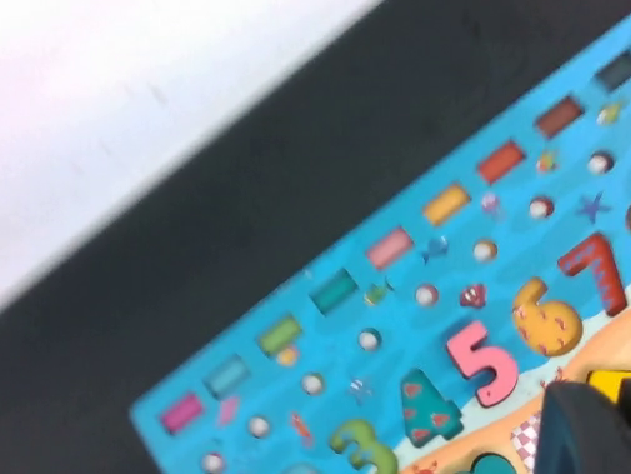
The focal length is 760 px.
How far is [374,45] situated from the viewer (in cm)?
47.4

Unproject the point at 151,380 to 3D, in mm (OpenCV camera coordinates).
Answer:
(-98, 86, 455)

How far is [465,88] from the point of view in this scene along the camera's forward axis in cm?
45.4

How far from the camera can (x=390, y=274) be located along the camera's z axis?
0.437 metres

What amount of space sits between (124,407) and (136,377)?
0.062 ft

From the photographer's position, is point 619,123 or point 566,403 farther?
point 619,123

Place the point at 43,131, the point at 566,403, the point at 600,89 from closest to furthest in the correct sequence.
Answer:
the point at 566,403
the point at 43,131
the point at 600,89

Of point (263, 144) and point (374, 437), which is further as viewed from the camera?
point (263, 144)

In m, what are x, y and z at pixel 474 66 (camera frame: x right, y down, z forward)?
(0.094, -0.101, 0.456)

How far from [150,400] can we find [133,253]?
0.093 metres

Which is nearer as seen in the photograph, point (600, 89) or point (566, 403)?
point (566, 403)

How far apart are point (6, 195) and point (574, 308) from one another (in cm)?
30.9

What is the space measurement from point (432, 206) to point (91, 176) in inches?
7.84

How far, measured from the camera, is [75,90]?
0.381m

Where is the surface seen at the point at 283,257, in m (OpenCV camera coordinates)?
(-0.020, 0.012, 0.456)

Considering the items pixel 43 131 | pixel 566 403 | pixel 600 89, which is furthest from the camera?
pixel 600 89

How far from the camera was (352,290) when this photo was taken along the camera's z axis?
1.442 feet

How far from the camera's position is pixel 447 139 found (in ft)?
1.473

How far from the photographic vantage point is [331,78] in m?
0.476

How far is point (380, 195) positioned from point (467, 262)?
65 mm

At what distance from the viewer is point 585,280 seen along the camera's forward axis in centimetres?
41.1

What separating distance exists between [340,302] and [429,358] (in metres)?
0.060

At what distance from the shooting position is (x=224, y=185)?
0.476m
